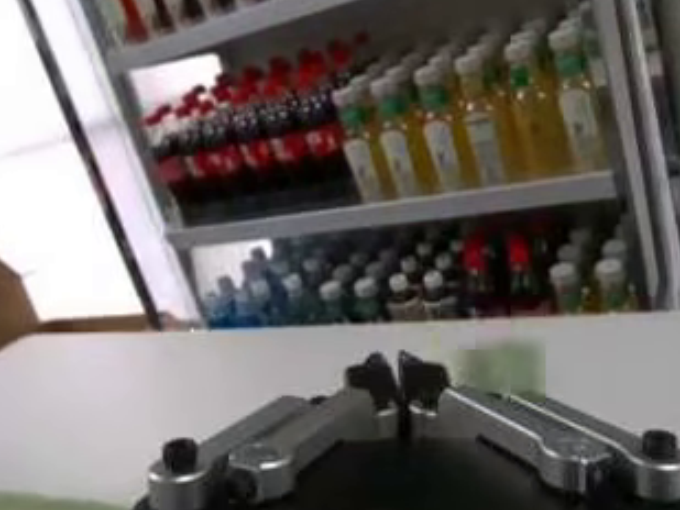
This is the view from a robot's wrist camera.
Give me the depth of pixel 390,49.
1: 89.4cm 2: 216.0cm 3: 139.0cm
3: 139.0cm

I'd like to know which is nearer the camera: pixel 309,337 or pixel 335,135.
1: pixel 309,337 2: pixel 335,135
1: pixel 309,337

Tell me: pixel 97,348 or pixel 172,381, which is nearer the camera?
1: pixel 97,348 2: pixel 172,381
2: pixel 172,381

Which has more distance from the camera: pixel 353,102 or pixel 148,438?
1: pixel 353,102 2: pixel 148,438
1: pixel 353,102

